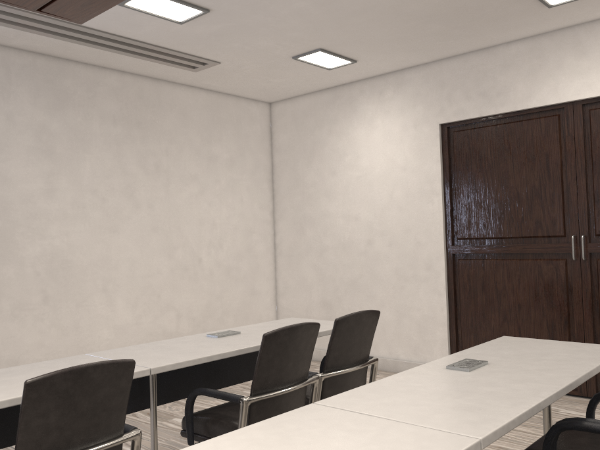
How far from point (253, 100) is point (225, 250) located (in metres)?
1.76

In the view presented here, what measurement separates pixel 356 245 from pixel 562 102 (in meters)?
2.36

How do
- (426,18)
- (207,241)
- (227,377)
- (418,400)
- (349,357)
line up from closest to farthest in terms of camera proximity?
(418,400)
(349,357)
(227,377)
(426,18)
(207,241)

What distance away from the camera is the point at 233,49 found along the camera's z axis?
4.87m

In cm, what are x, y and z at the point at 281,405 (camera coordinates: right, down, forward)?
(-9, 82, 266)

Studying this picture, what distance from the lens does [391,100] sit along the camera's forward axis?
18.8 ft

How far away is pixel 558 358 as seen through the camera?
7.97 ft

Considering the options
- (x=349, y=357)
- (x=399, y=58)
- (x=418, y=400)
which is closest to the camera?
(x=418, y=400)

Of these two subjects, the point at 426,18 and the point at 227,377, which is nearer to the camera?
the point at 227,377

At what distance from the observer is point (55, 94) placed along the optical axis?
4.92 meters

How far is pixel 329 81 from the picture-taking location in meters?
5.97

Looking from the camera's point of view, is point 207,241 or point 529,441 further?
point 207,241

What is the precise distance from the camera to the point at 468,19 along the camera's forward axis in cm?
437

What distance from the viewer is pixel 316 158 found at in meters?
6.37

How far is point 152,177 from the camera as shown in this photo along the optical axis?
559 centimetres

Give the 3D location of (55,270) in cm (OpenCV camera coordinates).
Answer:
(-203, 37, 486)

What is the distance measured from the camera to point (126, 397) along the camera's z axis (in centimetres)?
204

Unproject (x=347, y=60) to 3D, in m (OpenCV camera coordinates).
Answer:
(0.43, -1.48, 5.23)

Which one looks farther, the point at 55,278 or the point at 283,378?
the point at 55,278

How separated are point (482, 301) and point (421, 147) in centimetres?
152

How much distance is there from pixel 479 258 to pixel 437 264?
1.27 ft

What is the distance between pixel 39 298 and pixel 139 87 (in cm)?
214

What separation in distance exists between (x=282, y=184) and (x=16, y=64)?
302cm
